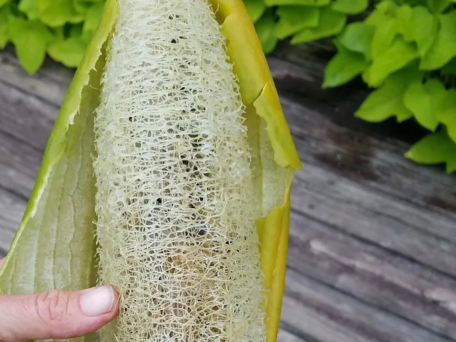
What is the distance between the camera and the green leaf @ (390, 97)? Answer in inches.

Roughly 29.3 inches

